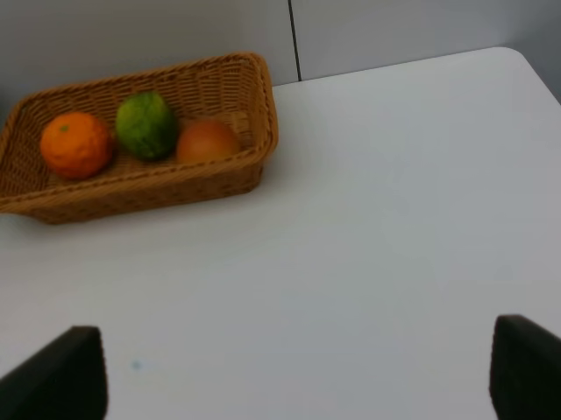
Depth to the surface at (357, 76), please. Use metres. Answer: 0.672
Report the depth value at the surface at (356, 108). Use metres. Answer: 0.628
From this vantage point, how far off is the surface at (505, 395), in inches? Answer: 4.4
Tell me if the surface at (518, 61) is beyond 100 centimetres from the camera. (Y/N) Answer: N
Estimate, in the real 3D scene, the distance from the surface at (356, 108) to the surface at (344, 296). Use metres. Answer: 0.269
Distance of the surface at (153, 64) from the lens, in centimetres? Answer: 64.8
